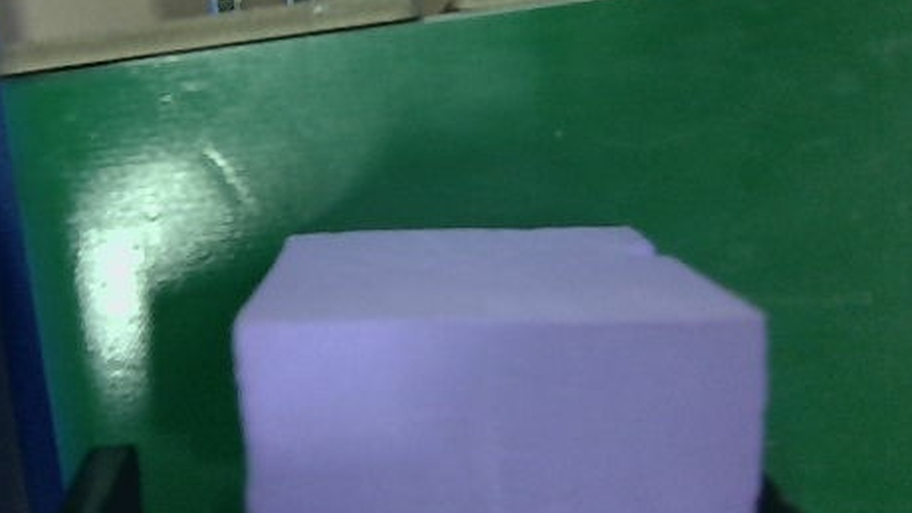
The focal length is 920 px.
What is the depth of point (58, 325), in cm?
17.6
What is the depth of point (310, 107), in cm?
16.8
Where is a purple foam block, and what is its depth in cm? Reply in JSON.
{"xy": [498, 422], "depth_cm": 12.2}
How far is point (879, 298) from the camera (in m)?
0.17
